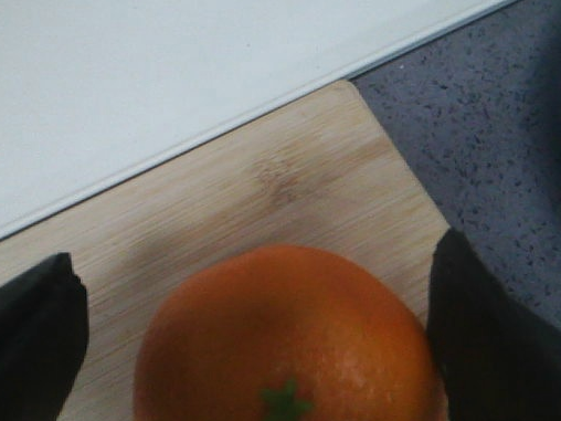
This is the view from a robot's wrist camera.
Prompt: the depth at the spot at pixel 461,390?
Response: about 9.8 cm

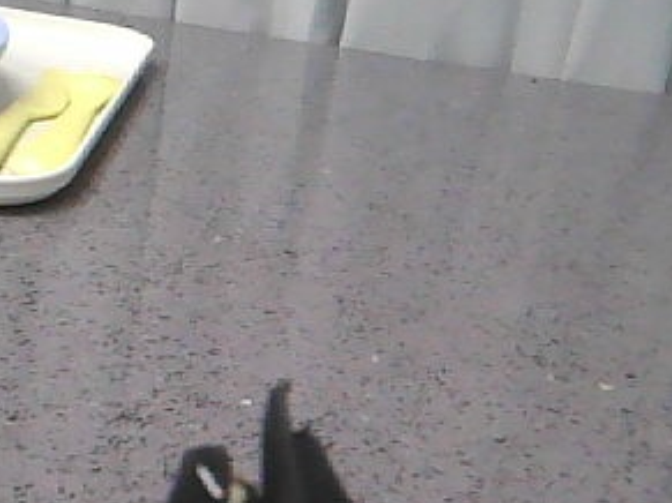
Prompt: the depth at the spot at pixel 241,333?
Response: about 35.7 cm

